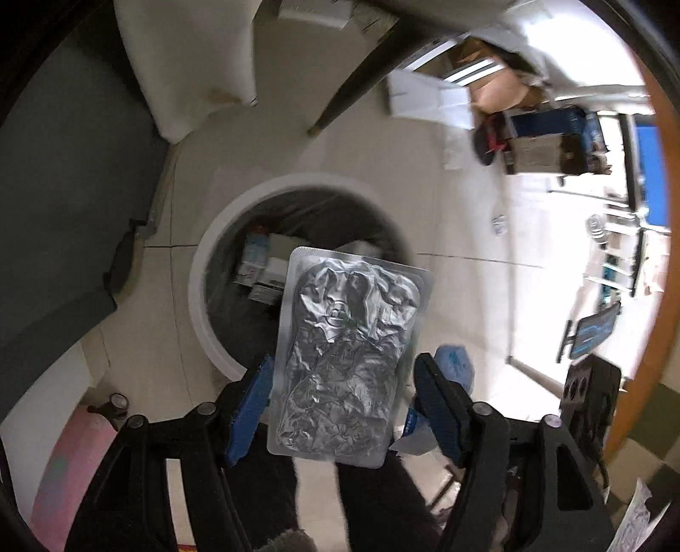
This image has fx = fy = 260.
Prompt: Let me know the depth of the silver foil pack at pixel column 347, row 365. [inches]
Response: It's 4.3 inches away.

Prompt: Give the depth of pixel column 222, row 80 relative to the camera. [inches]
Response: 7.6 inches or so.

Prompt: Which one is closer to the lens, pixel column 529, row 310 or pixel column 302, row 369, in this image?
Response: Should be pixel column 302, row 369.

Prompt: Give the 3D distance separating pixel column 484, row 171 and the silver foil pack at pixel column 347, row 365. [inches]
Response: approx 28.4 inches

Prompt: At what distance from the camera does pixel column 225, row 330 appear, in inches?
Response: Around 10.6 inches.

